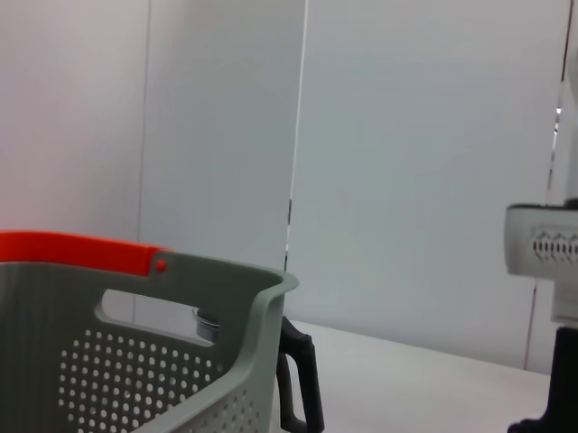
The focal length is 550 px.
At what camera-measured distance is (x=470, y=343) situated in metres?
0.837

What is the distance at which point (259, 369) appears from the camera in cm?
30.9

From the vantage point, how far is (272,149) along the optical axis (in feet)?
2.797

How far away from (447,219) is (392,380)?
26.9 centimetres

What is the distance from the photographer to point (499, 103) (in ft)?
2.643

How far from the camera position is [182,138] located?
0.641 meters

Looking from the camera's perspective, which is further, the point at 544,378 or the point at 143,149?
the point at 544,378

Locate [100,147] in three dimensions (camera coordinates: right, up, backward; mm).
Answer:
(-173, 69, -526)

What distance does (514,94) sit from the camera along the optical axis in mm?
798

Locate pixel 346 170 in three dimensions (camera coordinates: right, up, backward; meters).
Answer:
(0.103, 0.080, -0.893)

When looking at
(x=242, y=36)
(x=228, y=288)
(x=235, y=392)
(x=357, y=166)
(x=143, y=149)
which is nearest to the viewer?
(x=235, y=392)

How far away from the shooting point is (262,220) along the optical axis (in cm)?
84.6

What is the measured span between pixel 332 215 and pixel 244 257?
183 mm

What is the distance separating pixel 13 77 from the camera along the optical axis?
0.435 metres

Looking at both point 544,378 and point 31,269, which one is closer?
point 31,269

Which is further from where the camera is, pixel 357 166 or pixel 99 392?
pixel 357 166

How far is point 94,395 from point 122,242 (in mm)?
123

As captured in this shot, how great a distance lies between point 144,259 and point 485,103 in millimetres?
599

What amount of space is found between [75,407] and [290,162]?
0.564 m

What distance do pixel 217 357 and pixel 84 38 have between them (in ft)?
1.017

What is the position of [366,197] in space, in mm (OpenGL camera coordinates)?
(134, 37, -884)

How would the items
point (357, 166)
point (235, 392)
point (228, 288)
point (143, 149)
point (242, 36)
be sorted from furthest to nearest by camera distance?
point (357, 166) > point (242, 36) > point (143, 149) > point (228, 288) > point (235, 392)

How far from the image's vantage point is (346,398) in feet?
2.111
